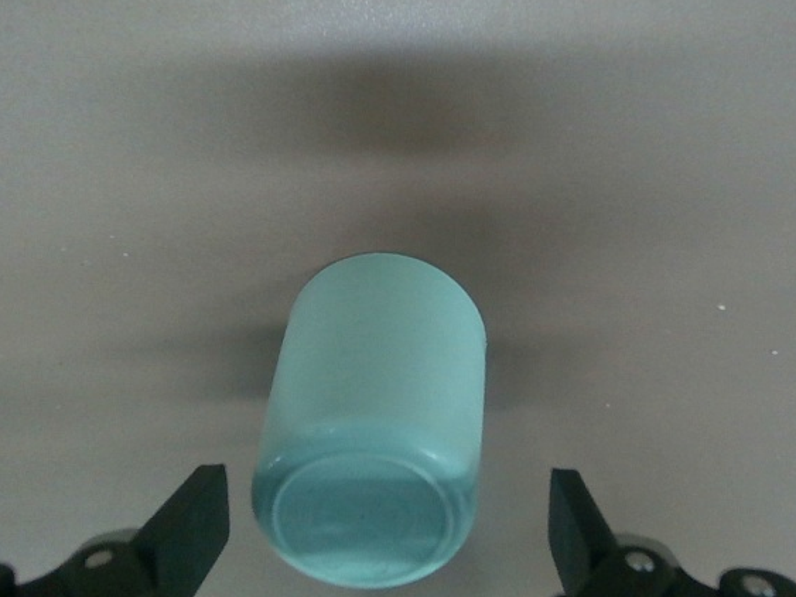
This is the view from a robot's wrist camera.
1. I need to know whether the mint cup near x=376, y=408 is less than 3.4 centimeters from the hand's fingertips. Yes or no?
No.
